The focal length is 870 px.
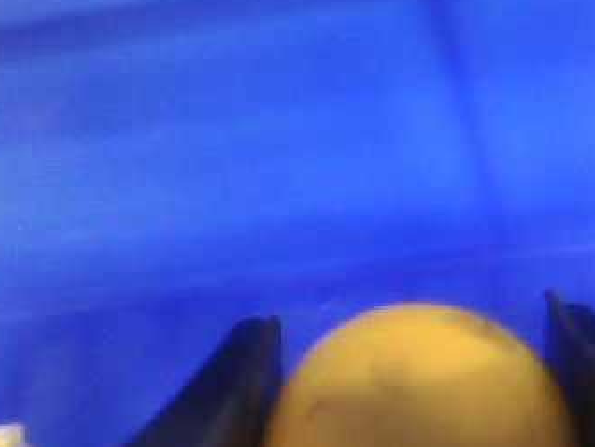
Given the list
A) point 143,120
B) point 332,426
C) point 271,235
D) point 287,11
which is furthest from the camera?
point 271,235

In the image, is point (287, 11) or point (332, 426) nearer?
point (332, 426)

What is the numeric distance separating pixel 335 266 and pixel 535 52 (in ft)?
0.341

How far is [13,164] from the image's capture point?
0.168 metres

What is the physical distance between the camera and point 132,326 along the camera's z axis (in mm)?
244

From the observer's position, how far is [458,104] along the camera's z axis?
150mm

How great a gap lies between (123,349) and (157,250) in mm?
42

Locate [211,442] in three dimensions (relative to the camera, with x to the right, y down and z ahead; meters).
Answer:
(-0.008, 0.020, 0.087)

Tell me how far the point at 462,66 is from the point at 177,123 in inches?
1.99

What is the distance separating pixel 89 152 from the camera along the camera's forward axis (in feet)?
0.538

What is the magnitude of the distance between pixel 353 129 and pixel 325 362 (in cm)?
6.4

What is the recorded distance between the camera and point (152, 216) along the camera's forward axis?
194 mm

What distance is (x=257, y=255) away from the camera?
22.0 cm

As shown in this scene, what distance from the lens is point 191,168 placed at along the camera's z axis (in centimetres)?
17.1

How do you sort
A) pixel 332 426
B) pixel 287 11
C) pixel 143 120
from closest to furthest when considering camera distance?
pixel 332 426
pixel 287 11
pixel 143 120

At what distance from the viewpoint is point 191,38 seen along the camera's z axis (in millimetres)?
130

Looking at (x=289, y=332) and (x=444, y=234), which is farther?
(x=289, y=332)

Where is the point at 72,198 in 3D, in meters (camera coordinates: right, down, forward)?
(-0.045, -0.005, 0.184)

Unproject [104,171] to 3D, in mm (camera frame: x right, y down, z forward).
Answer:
(-36, -10, 172)

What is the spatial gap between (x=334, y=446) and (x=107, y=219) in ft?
0.365

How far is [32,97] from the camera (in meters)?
0.145

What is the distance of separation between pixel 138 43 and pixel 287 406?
0.197ft
